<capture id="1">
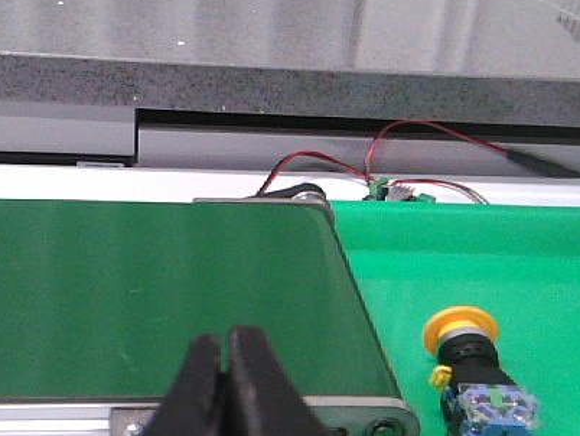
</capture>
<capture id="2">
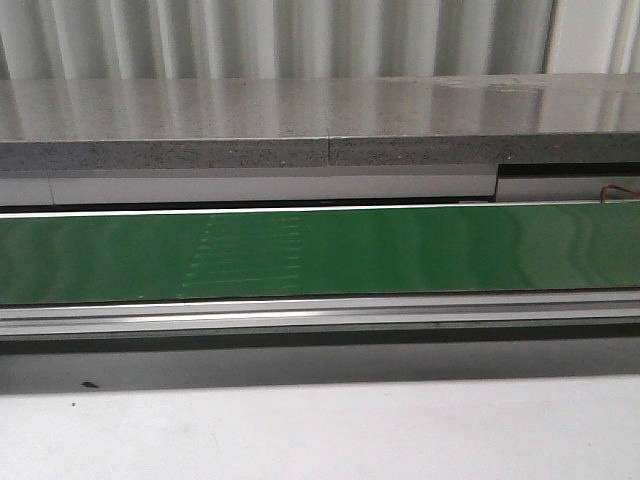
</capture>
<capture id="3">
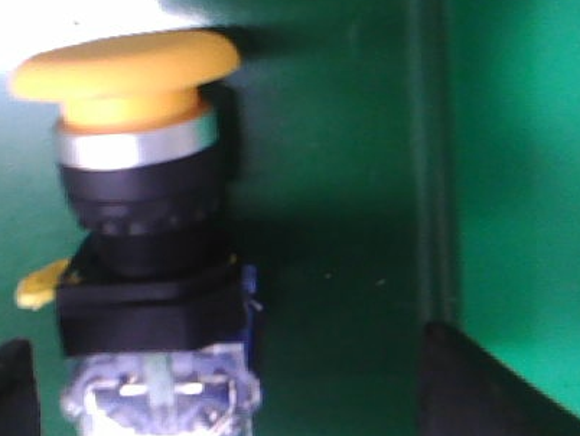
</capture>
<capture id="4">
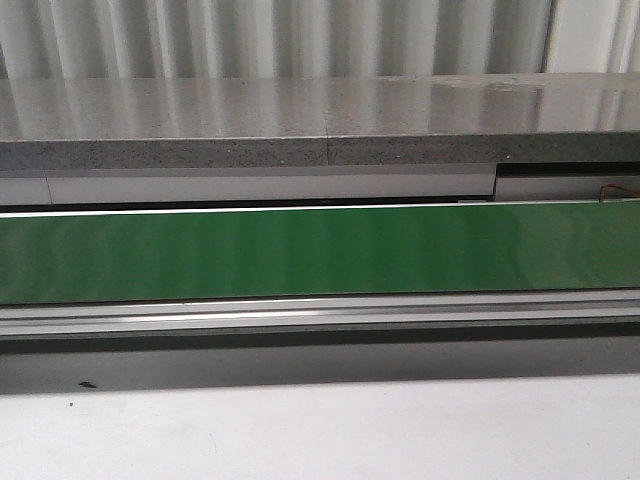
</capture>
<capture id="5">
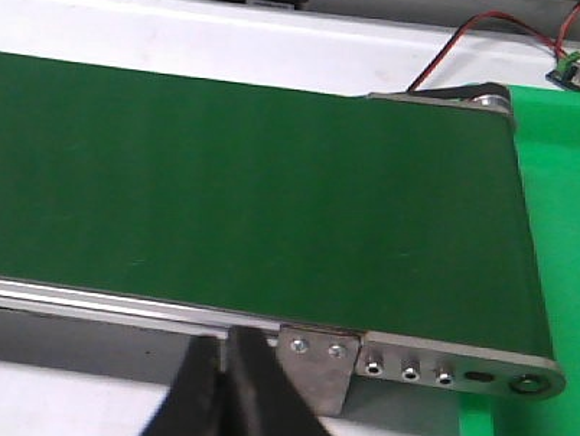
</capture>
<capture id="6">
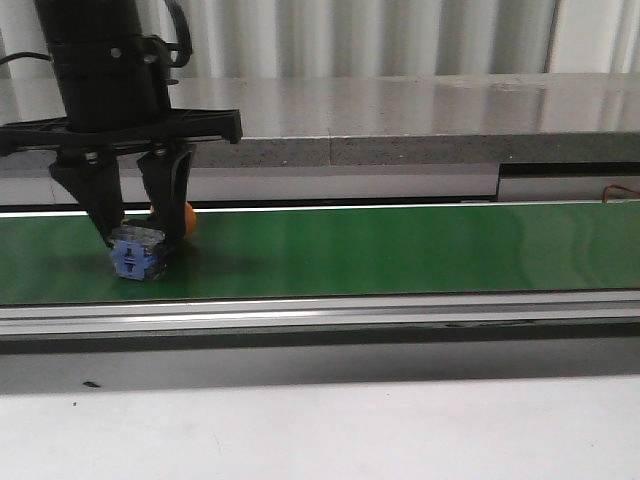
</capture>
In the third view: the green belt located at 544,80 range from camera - 0.211 metres.
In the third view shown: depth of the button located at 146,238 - 0.125 metres.
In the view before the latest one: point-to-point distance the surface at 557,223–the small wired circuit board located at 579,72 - 0.140 metres.
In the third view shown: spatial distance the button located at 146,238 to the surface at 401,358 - 0.066 metres.
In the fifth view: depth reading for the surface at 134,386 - 0.342 metres.
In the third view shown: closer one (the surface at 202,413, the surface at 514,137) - The surface at 202,413.
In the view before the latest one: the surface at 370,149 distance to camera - 0.365 metres.
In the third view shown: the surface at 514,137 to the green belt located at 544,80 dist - 0.018 metres.
